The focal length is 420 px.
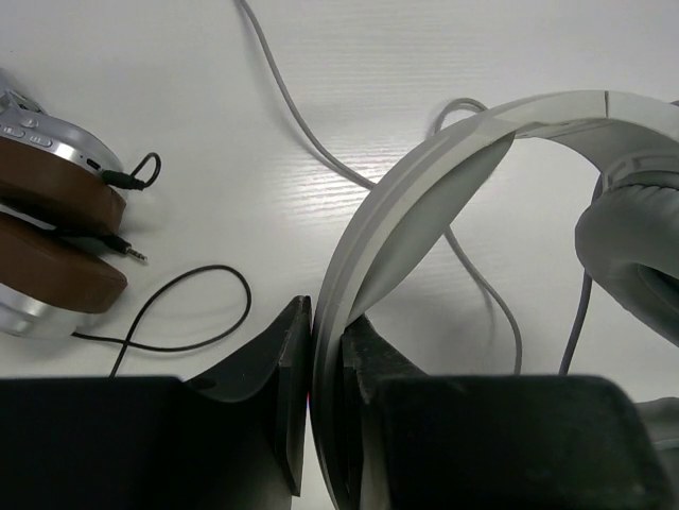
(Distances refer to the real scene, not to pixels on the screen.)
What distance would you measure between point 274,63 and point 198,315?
7.12 inches

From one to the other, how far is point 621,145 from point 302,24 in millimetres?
251

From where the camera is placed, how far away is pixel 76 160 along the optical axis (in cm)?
20.5

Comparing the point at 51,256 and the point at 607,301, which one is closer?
the point at 51,256

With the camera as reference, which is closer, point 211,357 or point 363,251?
point 363,251

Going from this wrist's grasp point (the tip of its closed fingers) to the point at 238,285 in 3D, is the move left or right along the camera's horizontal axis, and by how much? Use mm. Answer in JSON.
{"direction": "left", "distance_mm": 62}

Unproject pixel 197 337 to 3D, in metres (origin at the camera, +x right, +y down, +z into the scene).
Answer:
(-0.092, 0.049, 0.264)

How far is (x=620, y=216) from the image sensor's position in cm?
13.6

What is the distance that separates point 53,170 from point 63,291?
0.059 m

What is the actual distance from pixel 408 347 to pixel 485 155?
19.0 centimetres

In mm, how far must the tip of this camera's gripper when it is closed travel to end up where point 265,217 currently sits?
145

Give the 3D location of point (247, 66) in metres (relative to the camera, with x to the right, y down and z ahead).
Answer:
(-0.066, -0.136, 0.289)

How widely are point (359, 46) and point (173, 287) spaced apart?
8.50 inches

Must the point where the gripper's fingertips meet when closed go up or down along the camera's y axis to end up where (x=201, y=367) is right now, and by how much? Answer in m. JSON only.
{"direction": "down", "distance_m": 0.051}

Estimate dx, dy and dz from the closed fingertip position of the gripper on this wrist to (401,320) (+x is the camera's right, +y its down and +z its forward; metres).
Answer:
(0.047, 0.025, 0.137)

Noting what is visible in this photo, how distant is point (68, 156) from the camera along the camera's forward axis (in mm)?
203

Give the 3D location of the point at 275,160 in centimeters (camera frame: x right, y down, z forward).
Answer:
(-4.6, -6.8, 28.4)

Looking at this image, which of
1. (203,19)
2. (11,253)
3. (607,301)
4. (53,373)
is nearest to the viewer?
(11,253)

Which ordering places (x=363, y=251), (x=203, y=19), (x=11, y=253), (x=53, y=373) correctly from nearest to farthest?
(x=363, y=251) < (x=11, y=253) < (x=53, y=373) < (x=203, y=19)

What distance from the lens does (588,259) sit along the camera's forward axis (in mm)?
159

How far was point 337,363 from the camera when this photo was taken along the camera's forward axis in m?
0.110

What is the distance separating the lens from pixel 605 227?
0.144 meters

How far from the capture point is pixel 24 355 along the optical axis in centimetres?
24.7

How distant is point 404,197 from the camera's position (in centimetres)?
11.1

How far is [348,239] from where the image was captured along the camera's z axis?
0.387 ft

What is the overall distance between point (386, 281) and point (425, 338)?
0.599 feet

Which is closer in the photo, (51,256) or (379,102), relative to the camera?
(51,256)
